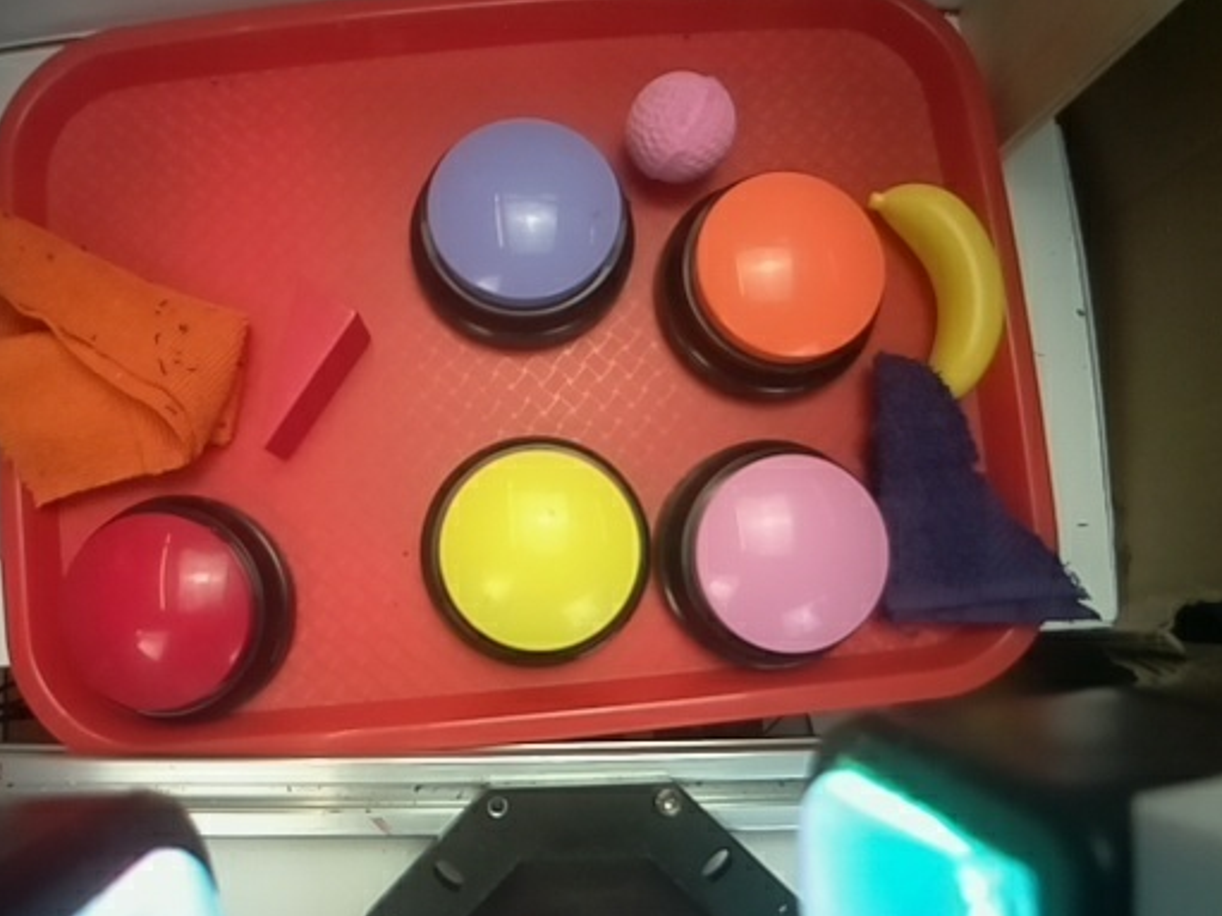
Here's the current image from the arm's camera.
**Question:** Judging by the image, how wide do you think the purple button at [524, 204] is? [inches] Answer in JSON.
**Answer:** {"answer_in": 2.8}

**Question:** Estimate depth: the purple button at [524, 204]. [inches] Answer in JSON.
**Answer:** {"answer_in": 10.9}

